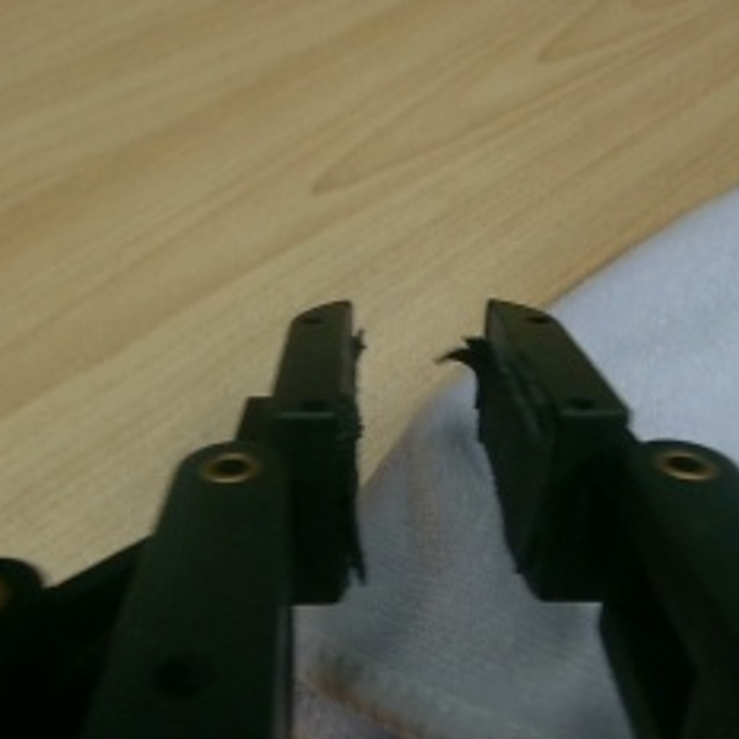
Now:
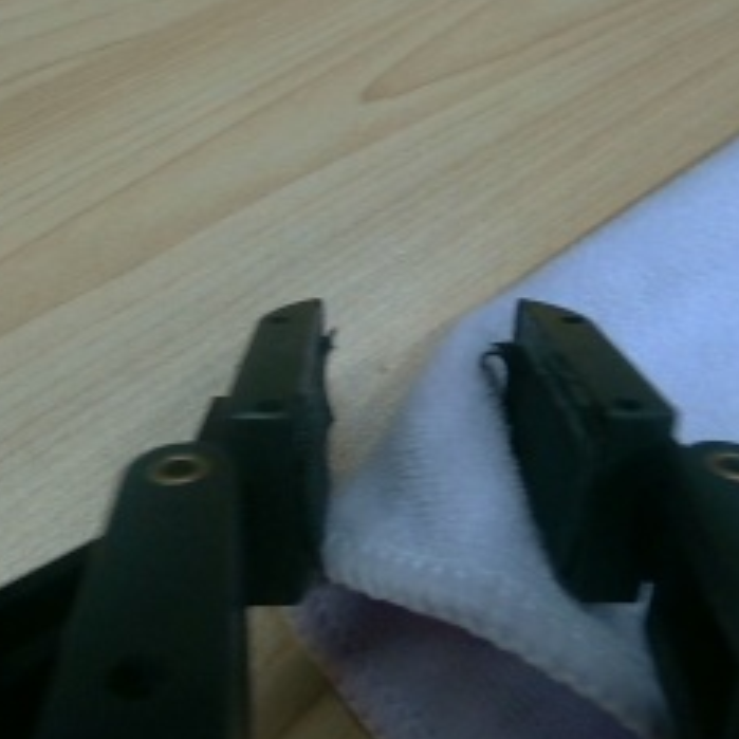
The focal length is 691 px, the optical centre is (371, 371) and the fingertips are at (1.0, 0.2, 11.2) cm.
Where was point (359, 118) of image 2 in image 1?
[310, 209]
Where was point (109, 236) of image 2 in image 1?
[92, 325]
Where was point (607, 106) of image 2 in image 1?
[532, 184]
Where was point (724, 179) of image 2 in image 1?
[661, 257]
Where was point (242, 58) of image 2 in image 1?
[208, 162]
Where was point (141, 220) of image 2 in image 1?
[120, 310]
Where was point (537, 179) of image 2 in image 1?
[468, 254]
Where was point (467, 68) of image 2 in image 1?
[406, 158]
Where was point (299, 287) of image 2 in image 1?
[257, 363]
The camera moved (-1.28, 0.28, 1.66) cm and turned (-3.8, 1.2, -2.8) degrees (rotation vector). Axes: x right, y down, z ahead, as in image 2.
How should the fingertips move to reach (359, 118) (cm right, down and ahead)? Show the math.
Match in image 1: (310, 209)
Lens distortion: small
With the camera's turn undone = (310, 209) rotated by (3.8, -1.2, 2.8) degrees = (303, 156)
Parallax in x = 303 − 359 = -56 px
Pixels from centre = 303 − 371 = -68 px
Depth = (focal length × move right − pixels from centre × move ahead) ÷ parallax = (691 × (-1.28) − (-68) × 1.66) ÷ (-56) = (-884.48 − (-112.88)) ÷ (-56) = -771.6 ÷ (-56) = 13.8 cm
Right of the camera = (x − centre x) × depth ÷ focal length = (359 − 371) × 13.8 ÷ 691 = -0.2 cm
Down from the camera = (y − centre y) × depth ÷ focal length = (118 − 371) × 13.8 ÷ 691 = -5.1 cm
From the fingertips = (right, down, depth) − fingertips = (-0.2, -5.1, 13.8) − (1.0, 0.2, 11.2) = (-1.2, -5.3, 2.6) cm
Is that point where the fingertips would close? no
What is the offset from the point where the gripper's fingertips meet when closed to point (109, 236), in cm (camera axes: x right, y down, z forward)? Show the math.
Match in image 1: (92, 325)
Lens distortion: small
With the camera's turn undone = (92, 325) rotated by (3.8, -1.2, 2.8) degrees = (77, 264)
Parallax in x = 77 − 109 = -32 px
Pixels from centre = 77 − 371 = -294 px
Depth = (focal length × move right − pixels from centre × move ahead) ÷ parallax = (691 × (-1.28) − (-294) × 1.66) ÷ (-32) = (-884.48 − (-488.04)) ÷ (-32) = -396.44 ÷ (-32) = 12.4 cm
Right of the camera = (x − centre x) × depth ÷ focal length = (109 − 371) × 12.4 ÷ 691 = -4.7 cm
Down from the camera = (y − centre y) × depth ÷ focal length = (236 − 371) × 12.4 ÷ 691 = -2.4 cm
From the fingertips = (right, down, depth) − fingertips = (-4.7, -2.4, 12.4) − (1.0, 0.2, 11.2) = (-5.7, -2.6, 1.2) cm
Is that point where the fingertips would close? no
